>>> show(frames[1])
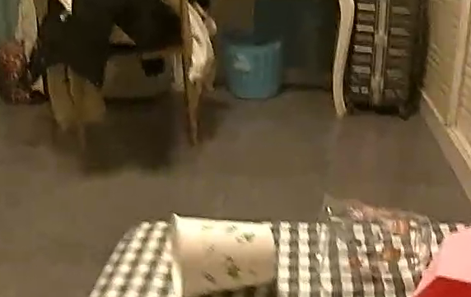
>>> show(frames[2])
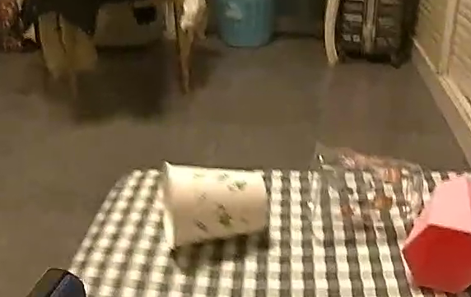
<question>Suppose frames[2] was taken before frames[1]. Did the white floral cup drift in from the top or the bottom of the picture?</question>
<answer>the top</answer>
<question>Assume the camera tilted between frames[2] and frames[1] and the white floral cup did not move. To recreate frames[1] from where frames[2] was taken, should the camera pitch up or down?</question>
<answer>up</answer>
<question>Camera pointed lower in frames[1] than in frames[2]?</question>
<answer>no</answer>
